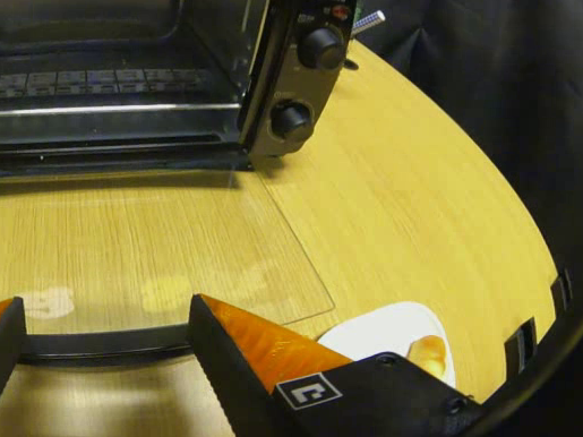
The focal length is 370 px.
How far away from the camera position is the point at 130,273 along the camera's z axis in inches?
8.39

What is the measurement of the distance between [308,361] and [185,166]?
0.657 feet

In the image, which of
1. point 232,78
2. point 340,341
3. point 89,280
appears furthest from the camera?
point 232,78

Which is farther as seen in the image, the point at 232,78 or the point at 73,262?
the point at 232,78

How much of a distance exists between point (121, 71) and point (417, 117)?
0.420m

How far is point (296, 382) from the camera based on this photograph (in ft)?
0.307

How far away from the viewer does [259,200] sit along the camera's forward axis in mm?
297

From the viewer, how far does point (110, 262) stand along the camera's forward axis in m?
0.211

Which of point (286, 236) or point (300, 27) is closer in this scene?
point (300, 27)

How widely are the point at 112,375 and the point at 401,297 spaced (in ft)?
0.717

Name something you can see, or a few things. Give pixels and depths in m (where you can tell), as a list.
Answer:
- electric oven (99, 60): 0.281 m
- door handle (104, 345): 0.169 m
- white plate (382, 328): 0.254 m
- golden pastry (427, 354)

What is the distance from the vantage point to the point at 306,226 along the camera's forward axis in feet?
0.973

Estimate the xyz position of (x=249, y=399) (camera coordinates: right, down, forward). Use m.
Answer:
(-0.005, 0.058, 0.095)

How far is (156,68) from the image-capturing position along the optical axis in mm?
294

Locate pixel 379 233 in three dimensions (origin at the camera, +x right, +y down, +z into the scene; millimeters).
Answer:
(81, 17, 325)

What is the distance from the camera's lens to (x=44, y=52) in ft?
0.880

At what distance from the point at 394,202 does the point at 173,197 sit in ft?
0.707

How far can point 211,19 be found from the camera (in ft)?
0.906
